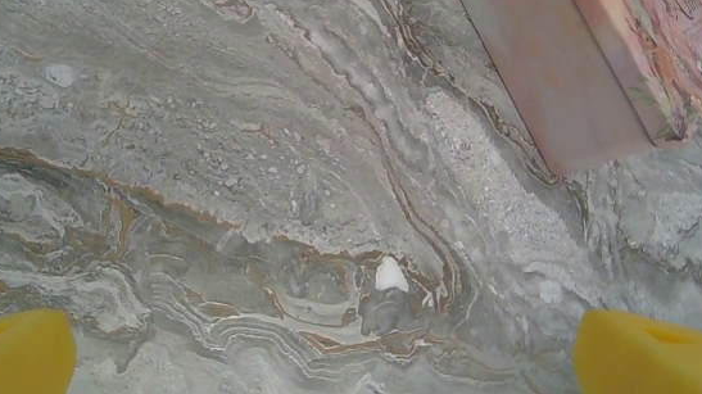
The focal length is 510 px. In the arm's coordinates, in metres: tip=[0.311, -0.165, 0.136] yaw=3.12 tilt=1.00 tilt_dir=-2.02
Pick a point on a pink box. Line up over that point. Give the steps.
Pink box: pixel (593, 1)
Where the gripper would land: (146, 357)
Offset right in the image ~ 0.216 m
Offset up in the image ~ 0.203 m
Image right, in the arm's axes = (cos(yaw), sin(yaw)) = (cos(3.12), sin(3.12)) = (-1.000, 0.022)
Image up, in the arm's axes = (-sin(yaw), cos(yaw)) = (-0.022, -1.000)
Move = offset right * image right + offset up * image up = 0.216 * (-1.000, 0.022) + 0.203 * (-0.022, -1.000) = (-0.220, -0.198) m
New position = tip + move = (0.311, -0.165) + (-0.220, -0.198) = (0.091, -0.363) m
Distance to move = sqrt((-0.220)**2 + (-0.198)**2) = 0.296 m
Lined up before the move (within 0.02 m)? 0.296 >= 0.02, so no
